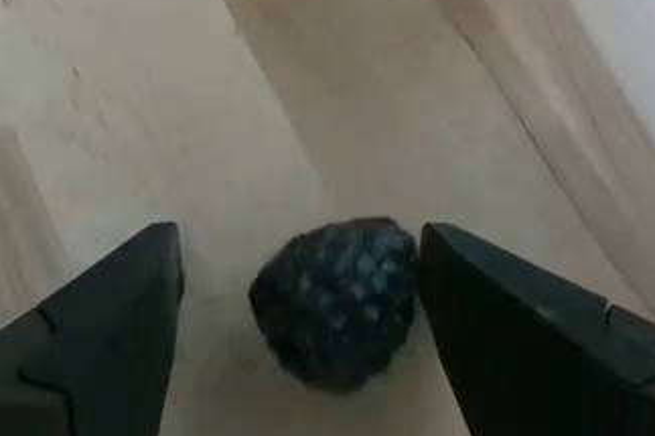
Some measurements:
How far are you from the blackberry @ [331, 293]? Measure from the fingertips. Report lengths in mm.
14 mm
